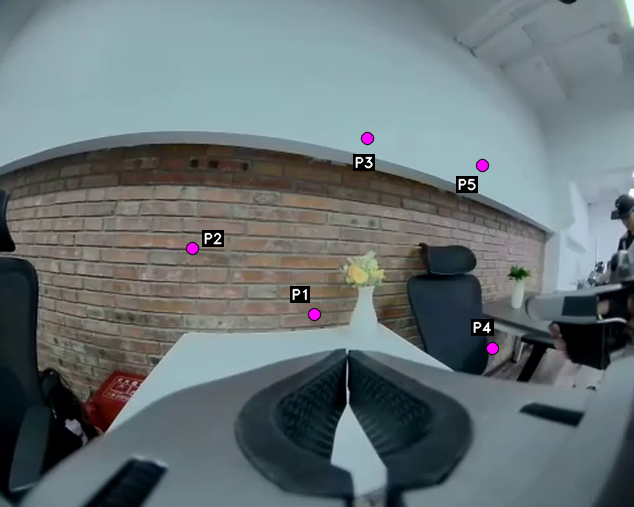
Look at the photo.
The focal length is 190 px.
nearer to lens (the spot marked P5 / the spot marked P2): the spot marked P2
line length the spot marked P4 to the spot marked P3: 74.3 inches
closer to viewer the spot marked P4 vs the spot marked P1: the spot marked P1
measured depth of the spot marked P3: 26.1 inches
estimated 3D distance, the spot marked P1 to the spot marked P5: 49.3 inches
